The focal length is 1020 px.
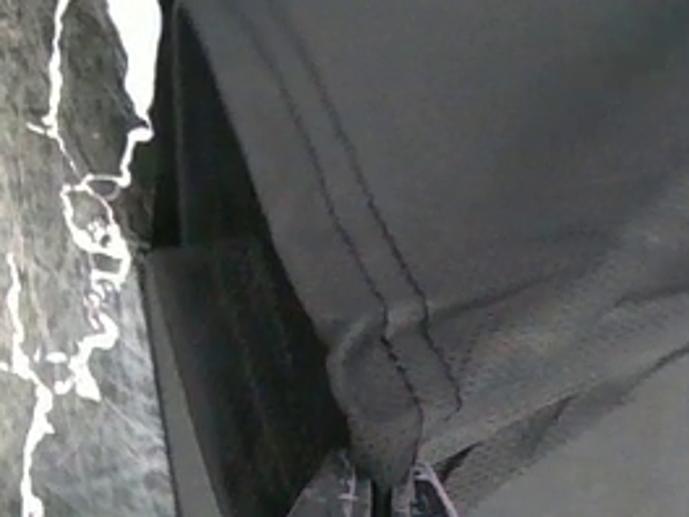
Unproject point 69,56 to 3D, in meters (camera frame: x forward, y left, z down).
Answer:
(0.186, 0.049, -0.035)

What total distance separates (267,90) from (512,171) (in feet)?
0.151

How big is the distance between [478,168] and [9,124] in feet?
0.277

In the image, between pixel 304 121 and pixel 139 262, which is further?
pixel 139 262

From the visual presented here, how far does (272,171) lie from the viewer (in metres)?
0.175

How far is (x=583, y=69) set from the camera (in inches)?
7.57

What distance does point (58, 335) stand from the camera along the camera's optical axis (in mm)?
204

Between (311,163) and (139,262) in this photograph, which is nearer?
(311,163)

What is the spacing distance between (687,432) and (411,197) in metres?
0.119

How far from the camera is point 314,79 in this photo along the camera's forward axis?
0.182 m

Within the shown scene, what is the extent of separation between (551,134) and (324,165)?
44mm

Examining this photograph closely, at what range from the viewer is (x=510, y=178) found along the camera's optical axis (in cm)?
18.5

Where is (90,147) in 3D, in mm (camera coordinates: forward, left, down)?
(193, 47, -20)

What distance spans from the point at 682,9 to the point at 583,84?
0.091 feet

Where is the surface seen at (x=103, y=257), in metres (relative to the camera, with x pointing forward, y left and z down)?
(0.201, 0.047, 0.000)

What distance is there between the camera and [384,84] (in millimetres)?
184

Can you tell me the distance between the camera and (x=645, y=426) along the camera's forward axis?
0.248m

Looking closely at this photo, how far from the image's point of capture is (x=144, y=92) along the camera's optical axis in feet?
0.631

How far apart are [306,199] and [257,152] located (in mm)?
12

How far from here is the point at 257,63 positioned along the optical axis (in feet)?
0.600
